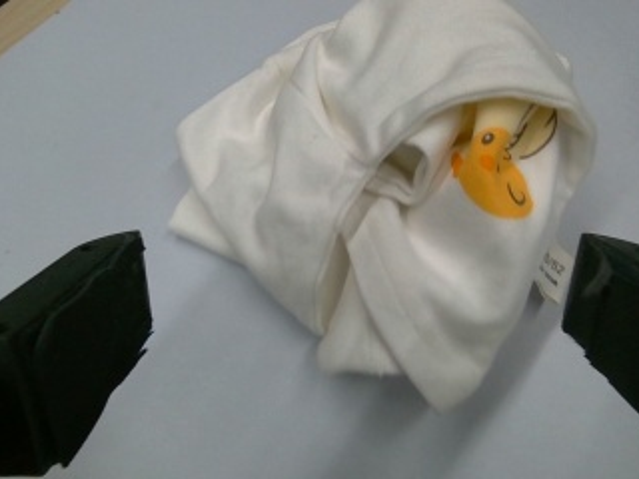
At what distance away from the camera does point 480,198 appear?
0.14 meters

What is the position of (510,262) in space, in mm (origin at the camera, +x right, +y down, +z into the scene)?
(59, 7, 134)

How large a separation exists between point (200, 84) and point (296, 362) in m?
0.18

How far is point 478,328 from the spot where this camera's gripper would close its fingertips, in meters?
0.05

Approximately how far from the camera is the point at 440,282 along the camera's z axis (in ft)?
0.46

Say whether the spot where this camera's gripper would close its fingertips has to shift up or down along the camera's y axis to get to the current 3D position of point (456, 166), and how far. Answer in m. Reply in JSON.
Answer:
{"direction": "up", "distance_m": 0.032}

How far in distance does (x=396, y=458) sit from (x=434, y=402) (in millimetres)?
34

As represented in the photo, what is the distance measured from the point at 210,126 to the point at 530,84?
14.3cm

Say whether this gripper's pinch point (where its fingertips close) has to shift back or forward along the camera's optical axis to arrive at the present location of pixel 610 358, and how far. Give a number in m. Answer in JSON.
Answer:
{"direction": "back", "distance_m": 0.034}

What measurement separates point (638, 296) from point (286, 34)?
0.25m

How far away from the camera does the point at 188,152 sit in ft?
0.69

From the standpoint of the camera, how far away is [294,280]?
0.17 m

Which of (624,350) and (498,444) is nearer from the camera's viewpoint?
(624,350)

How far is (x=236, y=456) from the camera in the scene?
167 millimetres

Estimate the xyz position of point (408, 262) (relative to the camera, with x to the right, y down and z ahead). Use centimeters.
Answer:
(3.0, 0.8, 14.5)

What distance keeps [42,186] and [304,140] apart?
6.69 inches

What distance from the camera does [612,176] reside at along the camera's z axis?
196 millimetres

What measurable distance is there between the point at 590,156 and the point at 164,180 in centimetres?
19.6

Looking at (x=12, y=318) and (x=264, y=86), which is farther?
(x=264, y=86)

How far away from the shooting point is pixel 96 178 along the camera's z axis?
241mm

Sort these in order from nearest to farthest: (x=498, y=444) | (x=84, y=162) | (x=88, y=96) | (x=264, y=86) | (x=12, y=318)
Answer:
(x=12, y=318), (x=498, y=444), (x=264, y=86), (x=84, y=162), (x=88, y=96)

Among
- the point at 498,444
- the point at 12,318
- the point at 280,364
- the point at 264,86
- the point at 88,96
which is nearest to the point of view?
the point at 12,318

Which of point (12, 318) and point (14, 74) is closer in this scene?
point (12, 318)

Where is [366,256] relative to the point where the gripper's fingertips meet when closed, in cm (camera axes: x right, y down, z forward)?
(0.5, -0.2, 3.6)

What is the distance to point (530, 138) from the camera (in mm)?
141

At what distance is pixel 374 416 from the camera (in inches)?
6.55

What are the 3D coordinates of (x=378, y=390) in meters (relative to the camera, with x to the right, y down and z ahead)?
(0.023, 0.059, 0.170)
